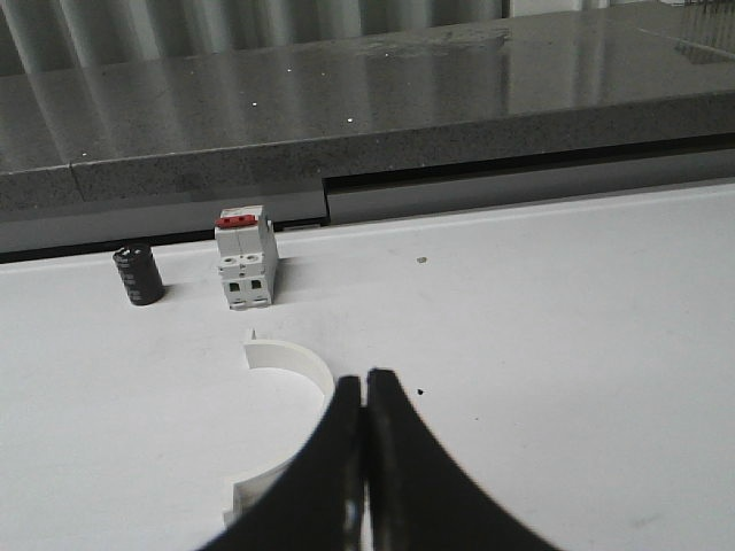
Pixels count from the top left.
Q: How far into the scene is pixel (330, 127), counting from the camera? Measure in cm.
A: It's 55.5 cm away.
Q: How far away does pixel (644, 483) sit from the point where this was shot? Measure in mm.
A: Looks like 290 mm.
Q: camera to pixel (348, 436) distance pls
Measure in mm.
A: Approximately 87 mm.
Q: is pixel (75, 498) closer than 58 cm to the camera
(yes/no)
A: Yes
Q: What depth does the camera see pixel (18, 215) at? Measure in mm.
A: Estimated at 569 mm.
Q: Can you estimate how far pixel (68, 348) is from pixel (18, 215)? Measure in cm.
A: Straight line: 20.0 cm.
